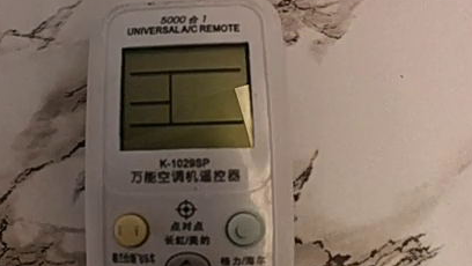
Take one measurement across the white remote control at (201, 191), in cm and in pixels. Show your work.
Actual span ≈ 4.4 cm
Edges: (87, 191), (290, 191)
Apparent span = 290 − 87 = 203 px
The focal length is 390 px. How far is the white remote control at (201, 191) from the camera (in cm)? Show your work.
Depth = focal length × actual span / apparent span = 390 × 4.4 / 203 = 8.5 cm
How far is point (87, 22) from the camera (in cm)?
12.1
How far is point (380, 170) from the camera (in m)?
0.11
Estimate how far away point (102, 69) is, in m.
0.09
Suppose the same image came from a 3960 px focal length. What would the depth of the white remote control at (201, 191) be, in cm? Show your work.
Depth = focal length × actual span / apparent span = 3960 × 4.4 / 203 = 85.8 cm
